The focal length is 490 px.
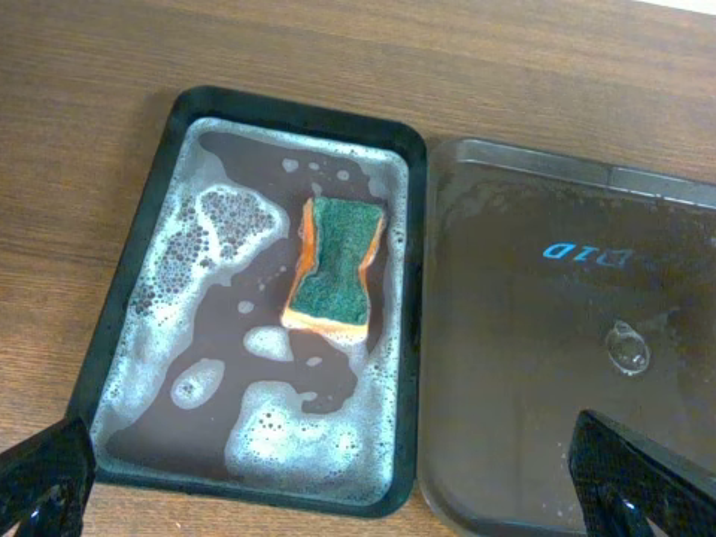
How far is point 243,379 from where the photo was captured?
0.295 metres

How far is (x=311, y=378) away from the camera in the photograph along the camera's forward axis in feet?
0.995

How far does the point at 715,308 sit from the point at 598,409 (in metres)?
0.150

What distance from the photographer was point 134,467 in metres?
0.261

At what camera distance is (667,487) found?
0.232 ft

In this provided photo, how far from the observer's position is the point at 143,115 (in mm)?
380

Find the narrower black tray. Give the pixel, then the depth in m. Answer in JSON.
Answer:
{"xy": [140, 351], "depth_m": 0.289}

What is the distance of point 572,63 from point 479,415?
390mm

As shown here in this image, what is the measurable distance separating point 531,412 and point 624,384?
0.257ft

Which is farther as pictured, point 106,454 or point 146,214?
point 146,214

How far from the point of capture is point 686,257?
0.417m

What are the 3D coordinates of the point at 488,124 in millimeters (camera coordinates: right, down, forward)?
(118, -131, 447)

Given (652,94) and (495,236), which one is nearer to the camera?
(495,236)

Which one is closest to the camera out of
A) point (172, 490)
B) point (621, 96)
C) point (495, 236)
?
point (172, 490)

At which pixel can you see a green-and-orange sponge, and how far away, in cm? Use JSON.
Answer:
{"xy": [337, 264], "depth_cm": 32.3}

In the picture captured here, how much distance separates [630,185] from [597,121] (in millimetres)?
79

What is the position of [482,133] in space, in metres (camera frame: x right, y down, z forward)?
(0.111, -0.121, 0.441)

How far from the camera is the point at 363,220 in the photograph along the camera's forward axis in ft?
1.113

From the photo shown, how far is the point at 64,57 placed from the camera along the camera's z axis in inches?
15.43
